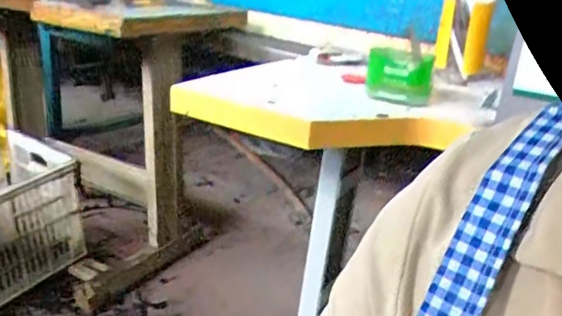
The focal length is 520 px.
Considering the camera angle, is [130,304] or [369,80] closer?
[369,80]

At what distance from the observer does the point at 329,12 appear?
1318 millimetres

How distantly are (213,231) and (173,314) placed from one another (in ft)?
1.43

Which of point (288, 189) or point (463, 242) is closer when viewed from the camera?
point (463, 242)

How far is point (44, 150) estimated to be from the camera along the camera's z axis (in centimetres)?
160.2

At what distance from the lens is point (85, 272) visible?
148.8cm

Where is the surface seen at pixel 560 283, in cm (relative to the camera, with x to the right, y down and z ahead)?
(11.0, 4.9, 20.6)

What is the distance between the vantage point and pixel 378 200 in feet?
3.45

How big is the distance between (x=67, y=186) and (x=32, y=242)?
177mm

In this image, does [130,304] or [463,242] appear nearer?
[463,242]

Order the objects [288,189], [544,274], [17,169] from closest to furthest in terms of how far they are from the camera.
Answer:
1. [544,274]
2. [17,169]
3. [288,189]

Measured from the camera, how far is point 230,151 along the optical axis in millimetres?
2501

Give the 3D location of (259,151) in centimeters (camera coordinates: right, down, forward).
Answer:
(-10.4, -3.2, 257.9)

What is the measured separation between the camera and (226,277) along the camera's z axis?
1.59 meters

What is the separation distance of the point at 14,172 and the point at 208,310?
81.6 centimetres

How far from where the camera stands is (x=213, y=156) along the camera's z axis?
94.99 inches

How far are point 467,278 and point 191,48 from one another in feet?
4.23

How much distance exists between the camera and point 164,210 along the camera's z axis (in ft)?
5.17

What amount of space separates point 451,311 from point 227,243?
5.229ft

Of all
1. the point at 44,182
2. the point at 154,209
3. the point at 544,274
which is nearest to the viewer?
the point at 544,274

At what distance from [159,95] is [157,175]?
10.81 inches

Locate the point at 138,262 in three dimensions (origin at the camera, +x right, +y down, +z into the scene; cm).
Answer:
(-42.6, 31.4, 156.5)

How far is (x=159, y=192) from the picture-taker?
1.51m
